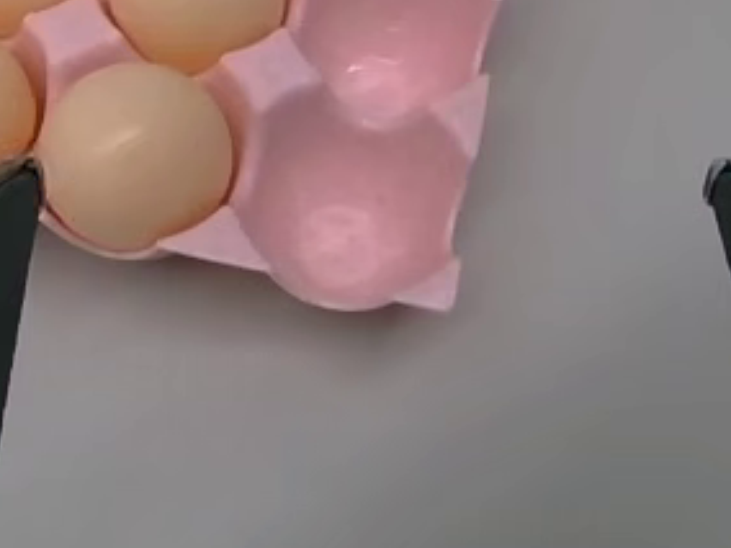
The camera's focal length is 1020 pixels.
point [307, 328] distance from viewpoint (millimetres) = 213
depth of the egg carton at pixel [371, 201] (millimetres) = 220
point [407, 135] z distance from camera (millimetres) = 214
point [127, 101] z-depth (millimetres) = 189
3D distance between point [127, 101] and the egg carton at pixel [371, 201] (millimetres) = 59
